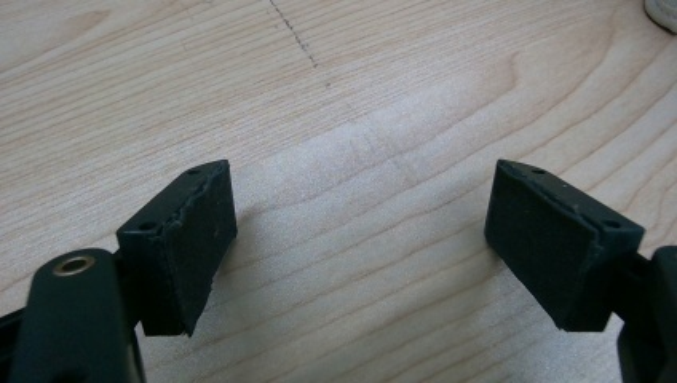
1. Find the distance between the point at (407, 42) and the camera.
Around 13.8 cm.
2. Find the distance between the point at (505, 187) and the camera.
Around 8.8 cm.
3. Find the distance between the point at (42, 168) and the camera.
Around 11.2 cm.
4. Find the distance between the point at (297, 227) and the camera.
Around 10.7 cm.
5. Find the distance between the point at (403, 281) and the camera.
Around 10.1 cm.
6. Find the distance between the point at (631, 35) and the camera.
Around 14.3 cm.
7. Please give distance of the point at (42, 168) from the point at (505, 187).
Around 14.2 cm.
